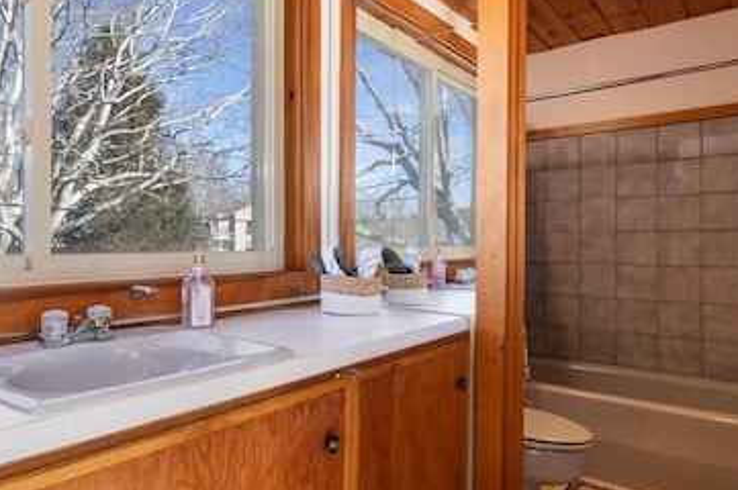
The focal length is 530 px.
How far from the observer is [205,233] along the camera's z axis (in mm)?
1600

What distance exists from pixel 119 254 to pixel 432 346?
2.86 feet

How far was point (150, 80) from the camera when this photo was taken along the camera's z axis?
145cm

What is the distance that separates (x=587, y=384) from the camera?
3062 mm

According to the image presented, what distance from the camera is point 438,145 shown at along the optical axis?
7.24 feet

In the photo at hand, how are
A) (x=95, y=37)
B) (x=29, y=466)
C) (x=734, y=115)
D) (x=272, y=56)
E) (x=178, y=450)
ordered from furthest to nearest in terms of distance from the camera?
(x=734, y=115), (x=272, y=56), (x=95, y=37), (x=178, y=450), (x=29, y=466)

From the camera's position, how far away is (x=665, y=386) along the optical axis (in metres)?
2.89

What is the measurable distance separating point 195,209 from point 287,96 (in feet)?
1.73

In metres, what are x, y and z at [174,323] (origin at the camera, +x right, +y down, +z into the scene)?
(-0.52, 0.21, 1.36)

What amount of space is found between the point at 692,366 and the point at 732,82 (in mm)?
1434

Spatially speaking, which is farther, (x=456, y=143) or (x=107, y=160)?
(x=456, y=143)

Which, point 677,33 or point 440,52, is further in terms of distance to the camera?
point 677,33

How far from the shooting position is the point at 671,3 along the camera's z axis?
108 inches

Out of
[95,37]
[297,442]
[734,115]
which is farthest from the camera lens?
[734,115]

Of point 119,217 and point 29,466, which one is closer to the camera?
point 29,466

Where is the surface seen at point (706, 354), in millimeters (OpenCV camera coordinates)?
(1659, 548, 2886)

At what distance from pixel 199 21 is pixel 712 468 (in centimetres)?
256

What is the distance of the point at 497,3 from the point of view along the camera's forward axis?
1.57m

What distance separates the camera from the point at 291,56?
71.3 inches

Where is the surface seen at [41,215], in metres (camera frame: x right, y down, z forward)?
(-0.79, -0.07, 1.18)

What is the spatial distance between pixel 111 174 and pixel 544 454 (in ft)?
5.64

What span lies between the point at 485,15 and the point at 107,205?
120 cm

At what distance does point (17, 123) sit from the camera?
45.6 inches
